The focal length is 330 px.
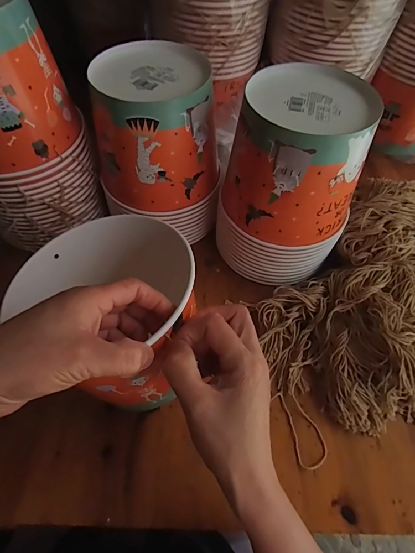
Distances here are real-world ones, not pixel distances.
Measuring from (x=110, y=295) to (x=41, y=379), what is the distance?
0.07 metres

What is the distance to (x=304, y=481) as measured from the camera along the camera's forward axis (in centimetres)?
32.8

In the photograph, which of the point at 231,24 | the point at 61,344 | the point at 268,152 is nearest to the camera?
the point at 61,344

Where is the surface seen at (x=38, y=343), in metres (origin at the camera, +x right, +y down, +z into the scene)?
(-0.094, 0.037, 0.184)

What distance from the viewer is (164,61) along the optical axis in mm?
371

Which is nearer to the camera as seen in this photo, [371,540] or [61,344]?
[61,344]

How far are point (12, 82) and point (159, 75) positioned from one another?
0.14 m

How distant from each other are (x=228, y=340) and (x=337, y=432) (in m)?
0.21

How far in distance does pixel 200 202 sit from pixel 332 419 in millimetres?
299

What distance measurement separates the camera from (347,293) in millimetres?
387

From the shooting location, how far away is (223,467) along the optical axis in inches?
8.49

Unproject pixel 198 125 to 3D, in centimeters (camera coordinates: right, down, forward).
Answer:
(-0.9, -16.1, 35.4)

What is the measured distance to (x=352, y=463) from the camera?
336 mm

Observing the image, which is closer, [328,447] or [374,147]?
[328,447]

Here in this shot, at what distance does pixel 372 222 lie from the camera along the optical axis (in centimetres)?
43.0

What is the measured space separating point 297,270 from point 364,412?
17.9 cm

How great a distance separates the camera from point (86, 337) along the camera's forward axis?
0.20m

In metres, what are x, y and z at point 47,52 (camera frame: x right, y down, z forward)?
(-0.160, -0.224, 0.332)

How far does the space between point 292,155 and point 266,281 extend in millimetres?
180

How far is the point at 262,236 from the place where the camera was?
382 mm

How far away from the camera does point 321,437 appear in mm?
349

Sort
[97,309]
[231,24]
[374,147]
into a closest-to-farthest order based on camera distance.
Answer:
1. [97,309]
2. [231,24]
3. [374,147]

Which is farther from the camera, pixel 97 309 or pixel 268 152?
pixel 268 152
